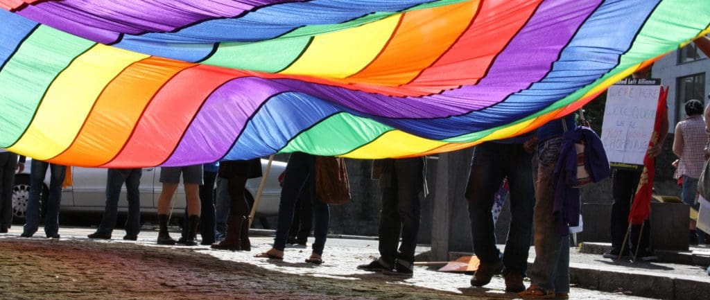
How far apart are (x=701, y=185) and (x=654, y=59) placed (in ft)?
6.58

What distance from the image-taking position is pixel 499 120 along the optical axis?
723 centimetres

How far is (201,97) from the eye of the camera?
8.03 m

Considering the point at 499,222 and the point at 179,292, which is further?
the point at 499,222

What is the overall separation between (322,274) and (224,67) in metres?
1.82

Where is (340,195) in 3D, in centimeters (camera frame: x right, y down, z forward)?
(-13, 40, 874)

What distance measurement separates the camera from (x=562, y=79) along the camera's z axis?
663 centimetres

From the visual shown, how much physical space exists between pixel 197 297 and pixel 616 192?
597cm

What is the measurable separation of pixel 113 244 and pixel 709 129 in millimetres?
5435

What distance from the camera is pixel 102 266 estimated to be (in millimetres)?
6742

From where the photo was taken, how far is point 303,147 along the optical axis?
8.59m

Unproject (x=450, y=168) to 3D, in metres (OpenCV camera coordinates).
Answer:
(0.95, 0.18, 9.75)

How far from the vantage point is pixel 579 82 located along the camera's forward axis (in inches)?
260

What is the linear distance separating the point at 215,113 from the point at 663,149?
11.0 m

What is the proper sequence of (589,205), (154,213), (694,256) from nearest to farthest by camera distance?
1. (694,256)
2. (589,205)
3. (154,213)

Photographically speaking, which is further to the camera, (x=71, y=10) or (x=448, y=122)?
(x=448, y=122)

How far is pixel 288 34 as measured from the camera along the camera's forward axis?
6141 millimetres

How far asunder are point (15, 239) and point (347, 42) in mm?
4254

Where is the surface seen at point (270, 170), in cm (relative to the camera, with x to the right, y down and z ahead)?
(-127, 31, 1475)

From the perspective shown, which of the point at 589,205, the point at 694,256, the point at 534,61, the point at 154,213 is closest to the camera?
the point at 534,61

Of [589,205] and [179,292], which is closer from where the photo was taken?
[179,292]

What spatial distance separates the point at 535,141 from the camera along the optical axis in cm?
725

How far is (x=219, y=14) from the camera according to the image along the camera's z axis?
218 inches
